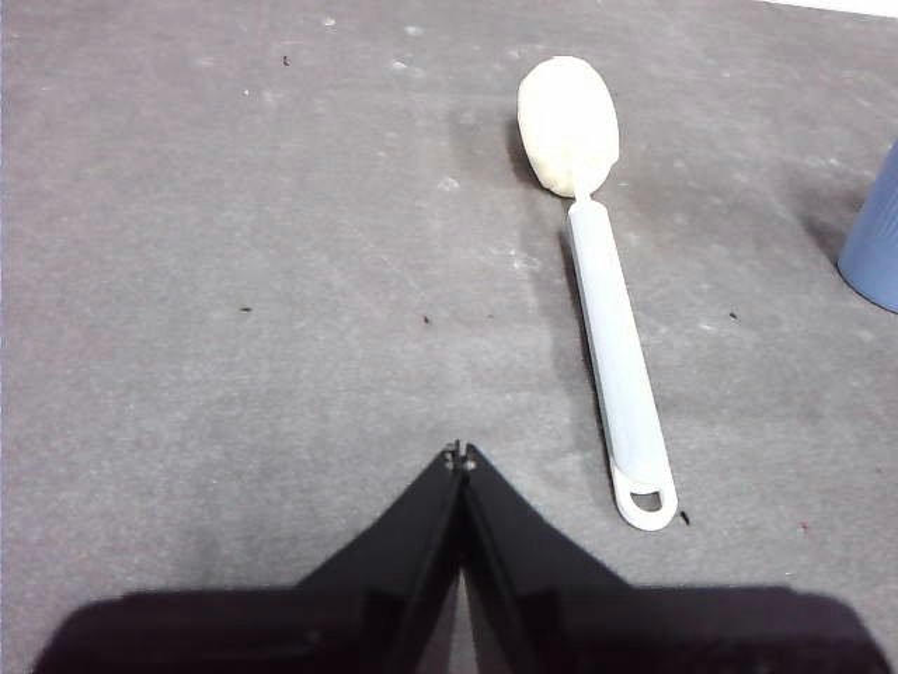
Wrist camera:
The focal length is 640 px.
Operator: find the forward offset of the handle at pixel column 640, row 466 from the fingertips along the gripper's pointing direction
Measure in millimeters.
Robot: 75 millimeters
Operator: Give the lateral move that would center the gripper on the handle at pixel column 640, row 466. Measure in millimeters.
Robot: right 62 millimeters
